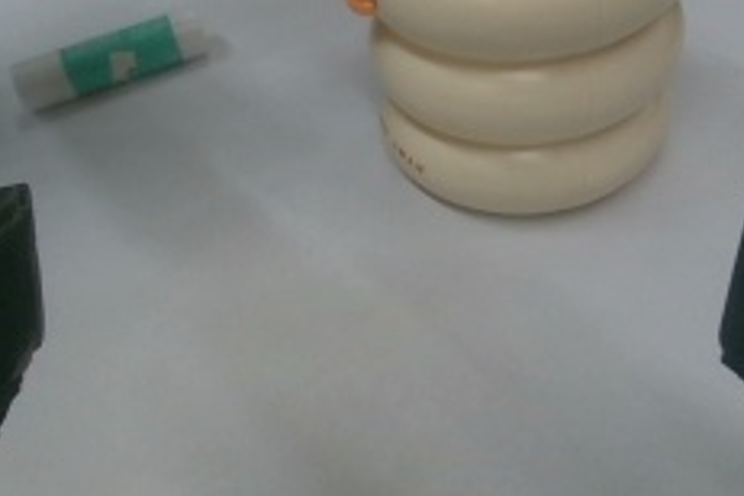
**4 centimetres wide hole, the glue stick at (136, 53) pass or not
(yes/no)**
yes

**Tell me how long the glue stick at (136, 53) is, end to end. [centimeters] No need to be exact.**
10 centimetres

